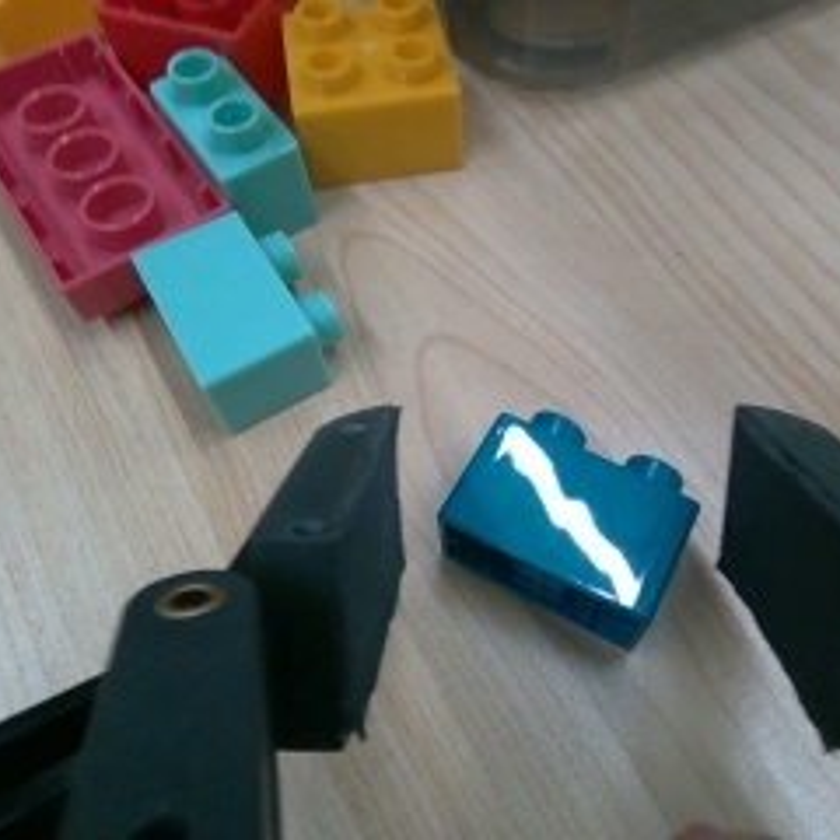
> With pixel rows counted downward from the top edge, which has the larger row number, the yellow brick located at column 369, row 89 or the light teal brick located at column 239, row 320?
the light teal brick
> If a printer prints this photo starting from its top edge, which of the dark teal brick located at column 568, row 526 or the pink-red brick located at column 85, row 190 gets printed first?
the pink-red brick
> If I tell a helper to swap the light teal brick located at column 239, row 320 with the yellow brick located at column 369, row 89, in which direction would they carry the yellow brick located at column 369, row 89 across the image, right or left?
left
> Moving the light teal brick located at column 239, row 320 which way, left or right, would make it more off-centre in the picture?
left
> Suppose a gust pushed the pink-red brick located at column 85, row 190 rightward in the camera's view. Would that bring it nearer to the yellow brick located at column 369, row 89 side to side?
yes
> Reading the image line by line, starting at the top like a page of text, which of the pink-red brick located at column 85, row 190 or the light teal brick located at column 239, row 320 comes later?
the light teal brick
